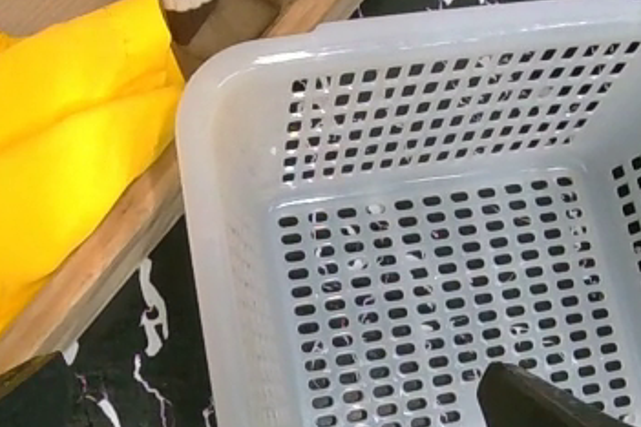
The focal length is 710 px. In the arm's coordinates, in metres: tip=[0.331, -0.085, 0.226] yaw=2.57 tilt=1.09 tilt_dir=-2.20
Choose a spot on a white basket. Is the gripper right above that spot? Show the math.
White basket: pixel (572, 190)
Going straight down, the gripper lands at: (248, 399)
Gap right in the picture ≈ 0.182 m
Gap up in the picture ≈ 0.123 m
Picture right, in the arm's axes = (cos(yaw), sin(yaw)) = (cos(2.57), sin(2.57)) = (-0.841, 0.541)
Picture up, in the arm's axes = (-sin(yaw), cos(yaw)) = (-0.541, -0.841)
Move = gap right × picture right + gap up × picture up = 0.182 × (-0.841, 0.541) + 0.123 × (-0.541, -0.841) = (-0.220, -0.005) m
New position = tip + move = (0.331, -0.085) + (-0.220, -0.005) = (0.111, -0.090) m
Length of the move = √((-0.220)² + (-0.005)²) = 0.220 m
Lined up (within 0.02 m)? 0.220 ≥ 0.02, so no
